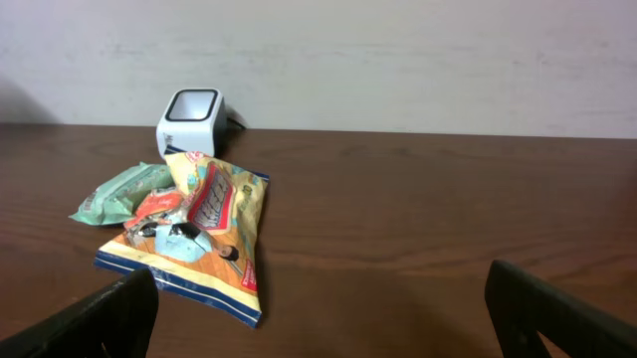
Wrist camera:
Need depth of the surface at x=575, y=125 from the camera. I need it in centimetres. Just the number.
56.1

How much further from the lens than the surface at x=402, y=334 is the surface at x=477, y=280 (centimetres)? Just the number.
4.3

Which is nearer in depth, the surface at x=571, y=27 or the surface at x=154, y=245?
surface at x=154, y=245

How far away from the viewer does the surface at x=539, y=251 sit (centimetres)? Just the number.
32.8

